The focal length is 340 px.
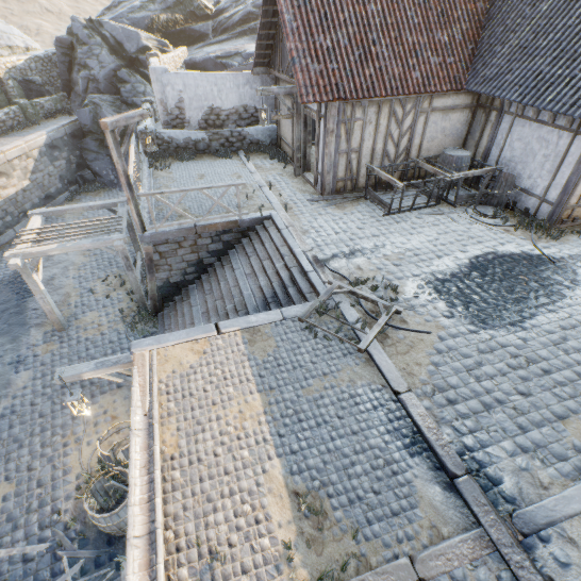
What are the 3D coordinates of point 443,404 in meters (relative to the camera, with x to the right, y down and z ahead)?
(2.51, 1.90, 5.59)

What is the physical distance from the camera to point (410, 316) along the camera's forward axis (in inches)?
285

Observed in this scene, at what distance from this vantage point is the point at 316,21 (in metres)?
10.1

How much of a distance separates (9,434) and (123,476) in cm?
394

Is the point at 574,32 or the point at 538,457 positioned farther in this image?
the point at 574,32

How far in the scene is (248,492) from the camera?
14.9 ft

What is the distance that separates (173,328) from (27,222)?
12482 mm

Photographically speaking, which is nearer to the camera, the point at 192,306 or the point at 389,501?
the point at 389,501

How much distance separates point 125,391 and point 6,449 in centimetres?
292

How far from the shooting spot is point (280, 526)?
4.23 meters

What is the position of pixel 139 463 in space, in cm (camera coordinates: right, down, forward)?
(-218, 251, 478)

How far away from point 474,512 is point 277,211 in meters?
9.01

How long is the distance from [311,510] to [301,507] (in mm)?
208

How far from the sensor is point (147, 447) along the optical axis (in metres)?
4.98

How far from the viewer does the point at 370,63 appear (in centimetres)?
1034

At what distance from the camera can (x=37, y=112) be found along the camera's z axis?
20576 millimetres

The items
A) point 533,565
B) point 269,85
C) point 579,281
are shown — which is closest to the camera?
point 533,565

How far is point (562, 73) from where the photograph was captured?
8.78 metres

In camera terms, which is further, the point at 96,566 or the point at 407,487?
the point at 96,566

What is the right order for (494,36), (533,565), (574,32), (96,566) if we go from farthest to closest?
(494,36), (574,32), (96,566), (533,565)

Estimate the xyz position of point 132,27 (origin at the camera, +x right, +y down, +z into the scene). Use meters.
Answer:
(-10.65, -17.65, 23.49)

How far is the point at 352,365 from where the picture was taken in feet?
20.5

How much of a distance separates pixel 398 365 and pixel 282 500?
10.1 feet
